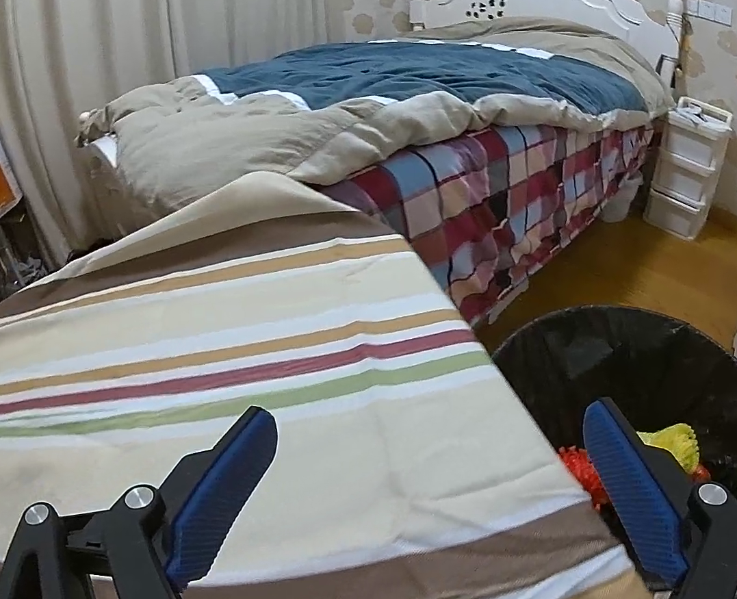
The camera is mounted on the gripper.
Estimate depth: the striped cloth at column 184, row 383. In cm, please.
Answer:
23.1 cm.
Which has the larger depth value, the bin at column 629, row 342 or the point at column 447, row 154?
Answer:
The point at column 447, row 154.
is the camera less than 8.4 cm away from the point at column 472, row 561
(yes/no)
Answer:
No.
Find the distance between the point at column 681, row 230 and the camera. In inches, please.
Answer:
55.5 in.
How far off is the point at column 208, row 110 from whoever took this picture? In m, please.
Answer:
0.594 m.
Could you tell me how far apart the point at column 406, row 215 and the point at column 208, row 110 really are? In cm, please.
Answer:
37.0 cm.
